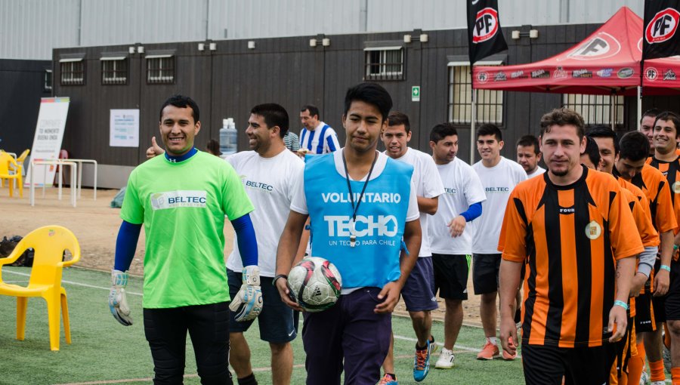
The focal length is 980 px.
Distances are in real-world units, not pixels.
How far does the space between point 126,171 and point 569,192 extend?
26850mm

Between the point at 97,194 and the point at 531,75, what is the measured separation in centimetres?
1688

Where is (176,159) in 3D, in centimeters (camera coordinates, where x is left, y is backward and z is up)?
(93, -557, 19)

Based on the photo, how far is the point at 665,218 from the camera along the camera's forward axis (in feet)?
21.9

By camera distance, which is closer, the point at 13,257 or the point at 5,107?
the point at 13,257

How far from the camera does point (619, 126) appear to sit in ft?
66.2

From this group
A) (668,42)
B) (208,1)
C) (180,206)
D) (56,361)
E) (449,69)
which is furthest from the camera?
(208,1)

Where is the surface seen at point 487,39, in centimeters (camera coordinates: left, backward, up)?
(-232, -1545, 240)

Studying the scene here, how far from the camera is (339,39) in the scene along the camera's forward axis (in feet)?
81.7

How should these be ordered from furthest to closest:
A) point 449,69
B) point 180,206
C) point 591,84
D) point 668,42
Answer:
point 449,69, point 591,84, point 668,42, point 180,206

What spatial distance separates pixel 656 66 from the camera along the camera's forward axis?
48.2 feet

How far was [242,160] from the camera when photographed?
22.5 feet

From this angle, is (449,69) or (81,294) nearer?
(81,294)

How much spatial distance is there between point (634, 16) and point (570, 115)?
42.3 ft

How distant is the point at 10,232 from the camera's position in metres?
18.3

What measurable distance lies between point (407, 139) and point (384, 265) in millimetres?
3116

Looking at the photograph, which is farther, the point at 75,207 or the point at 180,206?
the point at 75,207

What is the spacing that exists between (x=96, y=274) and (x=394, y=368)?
7.26 m

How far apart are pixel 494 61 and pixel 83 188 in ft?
53.0

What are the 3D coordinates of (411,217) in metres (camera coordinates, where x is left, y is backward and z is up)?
(-0.37, -5.12, -0.13)

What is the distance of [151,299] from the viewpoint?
17.7 feet

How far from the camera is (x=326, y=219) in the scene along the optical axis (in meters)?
4.93

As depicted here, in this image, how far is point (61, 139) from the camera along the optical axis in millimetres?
29703
